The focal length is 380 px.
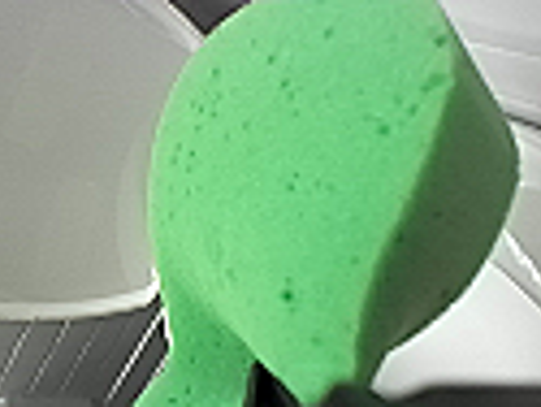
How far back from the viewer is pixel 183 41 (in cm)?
35.5

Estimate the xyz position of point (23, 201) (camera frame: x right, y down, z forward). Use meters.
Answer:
(-0.242, -0.002, 0.343)

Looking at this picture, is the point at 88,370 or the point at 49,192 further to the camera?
the point at 88,370

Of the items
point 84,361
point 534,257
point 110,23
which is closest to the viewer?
point 534,257

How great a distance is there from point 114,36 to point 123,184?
0.147 meters

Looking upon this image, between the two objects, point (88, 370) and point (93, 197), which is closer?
point (93, 197)

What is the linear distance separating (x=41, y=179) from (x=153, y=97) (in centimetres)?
13.9

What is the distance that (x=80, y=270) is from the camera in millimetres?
387

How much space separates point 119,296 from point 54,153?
0.572 feet

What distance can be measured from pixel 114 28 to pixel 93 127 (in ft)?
0.313

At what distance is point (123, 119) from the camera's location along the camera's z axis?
0.367m

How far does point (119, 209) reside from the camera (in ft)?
1.317

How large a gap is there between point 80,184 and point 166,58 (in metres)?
0.155

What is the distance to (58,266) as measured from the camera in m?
0.372

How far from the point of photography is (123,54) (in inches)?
13.41

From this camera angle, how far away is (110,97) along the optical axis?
0.353 meters

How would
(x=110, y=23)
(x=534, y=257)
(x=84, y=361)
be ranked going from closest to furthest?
(x=534, y=257)
(x=110, y=23)
(x=84, y=361)

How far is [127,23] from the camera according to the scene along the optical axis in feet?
1.084

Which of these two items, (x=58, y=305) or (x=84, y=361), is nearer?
(x=58, y=305)

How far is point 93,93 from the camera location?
345 mm

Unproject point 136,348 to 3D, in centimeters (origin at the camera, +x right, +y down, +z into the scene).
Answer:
(-36.4, 39.5, 98.6)

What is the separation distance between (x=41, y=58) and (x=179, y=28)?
0.417ft

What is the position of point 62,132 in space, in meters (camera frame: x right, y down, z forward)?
(-0.202, -0.070, 0.346)
